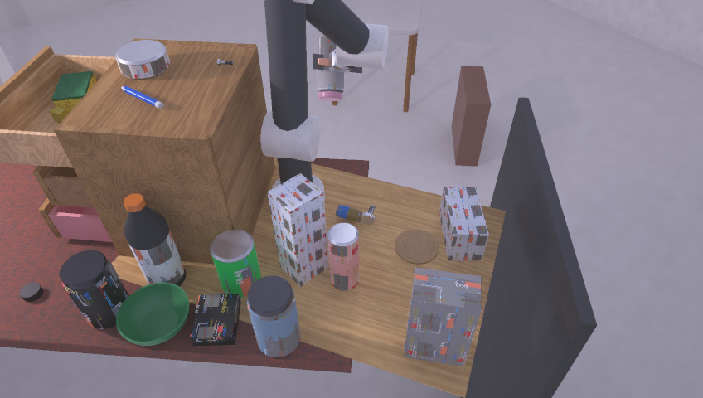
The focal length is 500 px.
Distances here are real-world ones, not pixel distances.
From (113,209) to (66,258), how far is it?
0.194 meters

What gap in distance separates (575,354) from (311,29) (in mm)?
2988

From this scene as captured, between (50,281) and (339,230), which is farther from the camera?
(50,281)

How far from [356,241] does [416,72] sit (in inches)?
89.25

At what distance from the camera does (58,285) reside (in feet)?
3.066

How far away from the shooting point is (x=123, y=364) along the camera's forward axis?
1.639 metres

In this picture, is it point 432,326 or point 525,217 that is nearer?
point 432,326

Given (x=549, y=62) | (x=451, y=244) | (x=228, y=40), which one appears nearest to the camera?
(x=451, y=244)

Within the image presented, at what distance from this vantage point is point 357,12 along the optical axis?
2.444 metres

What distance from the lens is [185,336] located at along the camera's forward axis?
2.814 feet

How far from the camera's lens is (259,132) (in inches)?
40.01

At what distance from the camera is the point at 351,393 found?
1565 millimetres

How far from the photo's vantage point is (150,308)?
2.918 feet

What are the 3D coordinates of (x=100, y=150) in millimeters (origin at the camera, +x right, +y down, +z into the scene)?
(-394, -76, 788)

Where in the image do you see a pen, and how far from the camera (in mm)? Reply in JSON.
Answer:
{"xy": [143, 97], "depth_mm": 815}

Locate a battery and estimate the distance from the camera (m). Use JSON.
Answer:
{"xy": [348, 213], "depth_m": 1.029}

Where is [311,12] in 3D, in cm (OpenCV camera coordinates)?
(-6.8, -31.7, 85.0)

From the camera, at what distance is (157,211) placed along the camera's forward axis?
87.5 cm

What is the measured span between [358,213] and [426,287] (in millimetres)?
329
